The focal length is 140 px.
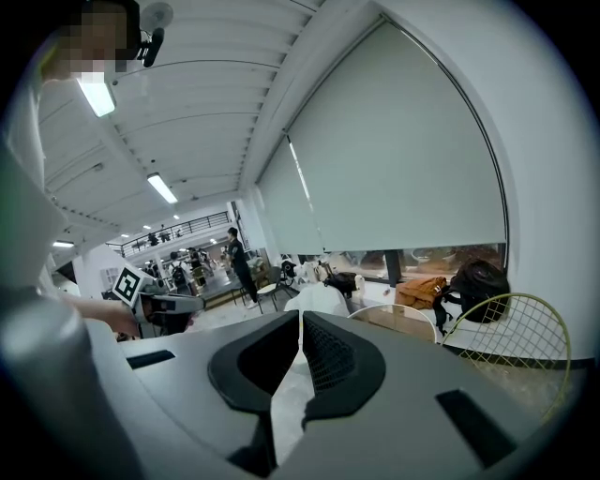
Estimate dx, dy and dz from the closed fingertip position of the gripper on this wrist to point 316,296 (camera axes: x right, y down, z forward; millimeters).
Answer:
(152, 538, 1310)

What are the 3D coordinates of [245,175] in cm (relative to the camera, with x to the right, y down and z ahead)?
(-135.6, -152.6, 304.4)

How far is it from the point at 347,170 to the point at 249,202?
3.09 meters

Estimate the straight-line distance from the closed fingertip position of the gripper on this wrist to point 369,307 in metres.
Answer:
1.08

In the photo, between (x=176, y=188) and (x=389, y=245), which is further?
(x=176, y=188)

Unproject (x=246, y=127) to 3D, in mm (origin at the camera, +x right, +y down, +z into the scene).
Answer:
(-901, -1810, 1818)

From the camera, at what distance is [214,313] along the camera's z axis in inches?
105.04

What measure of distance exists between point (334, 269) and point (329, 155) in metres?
1.31

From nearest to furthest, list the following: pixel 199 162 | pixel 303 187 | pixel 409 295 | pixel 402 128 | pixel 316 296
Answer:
pixel 402 128 → pixel 409 295 → pixel 316 296 → pixel 303 187 → pixel 199 162

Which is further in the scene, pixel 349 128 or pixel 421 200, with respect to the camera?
pixel 349 128

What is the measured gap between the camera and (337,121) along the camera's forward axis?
1059 millimetres

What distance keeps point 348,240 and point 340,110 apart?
1266mm

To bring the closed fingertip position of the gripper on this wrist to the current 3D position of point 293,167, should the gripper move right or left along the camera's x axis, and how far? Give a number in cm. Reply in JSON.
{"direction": "left", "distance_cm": 11.6}

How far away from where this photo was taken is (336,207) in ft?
4.77

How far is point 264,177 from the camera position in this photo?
2.90 m

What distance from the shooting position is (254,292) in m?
2.52

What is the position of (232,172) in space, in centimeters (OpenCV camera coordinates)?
(-167.1, -164.2, 301.2)

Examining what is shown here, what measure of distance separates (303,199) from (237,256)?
1.61m

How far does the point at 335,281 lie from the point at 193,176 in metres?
3.38

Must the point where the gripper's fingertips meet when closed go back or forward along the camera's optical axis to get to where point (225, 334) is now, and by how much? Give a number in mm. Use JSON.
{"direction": "back", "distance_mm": 43}

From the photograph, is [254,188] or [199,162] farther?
[254,188]

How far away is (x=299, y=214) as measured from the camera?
6.990 feet

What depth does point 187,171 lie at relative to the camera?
217.5 centimetres

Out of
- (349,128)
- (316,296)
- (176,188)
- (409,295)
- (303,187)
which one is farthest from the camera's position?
(176,188)

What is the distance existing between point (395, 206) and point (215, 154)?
2928 mm

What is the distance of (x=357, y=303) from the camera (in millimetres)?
1283

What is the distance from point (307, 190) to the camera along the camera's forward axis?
1.77 metres
